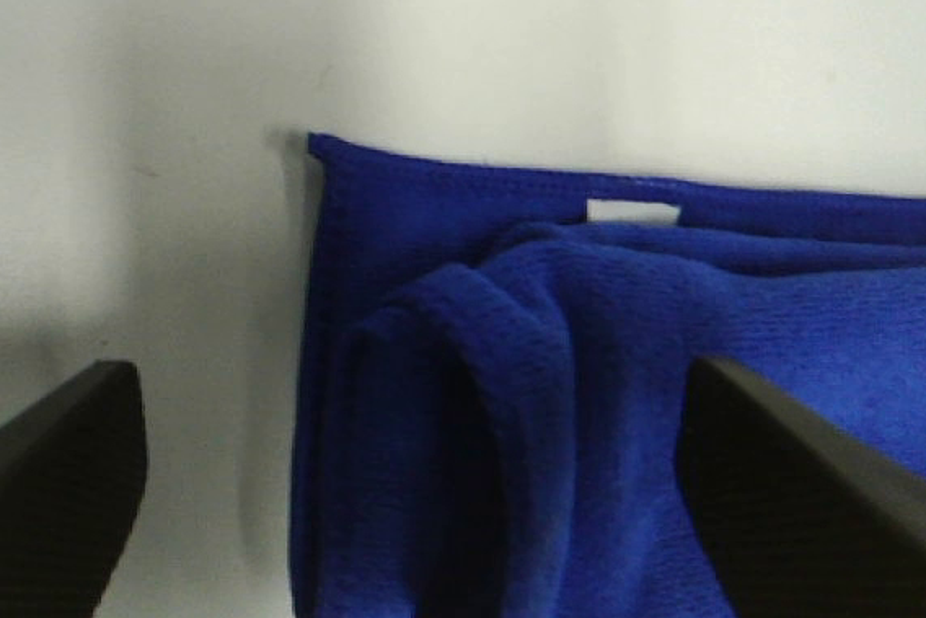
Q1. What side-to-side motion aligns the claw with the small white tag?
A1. I need to move sideways to line up with the small white tag, and the move is 50 millimetres to the right.

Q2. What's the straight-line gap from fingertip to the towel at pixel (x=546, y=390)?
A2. The straight-line distance between the gripper tips and the towel is 23 millimetres.

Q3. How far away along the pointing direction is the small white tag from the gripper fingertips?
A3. The forward offset of the small white tag from the gripper's fingertips along the gripper's axis is 65 millimetres.

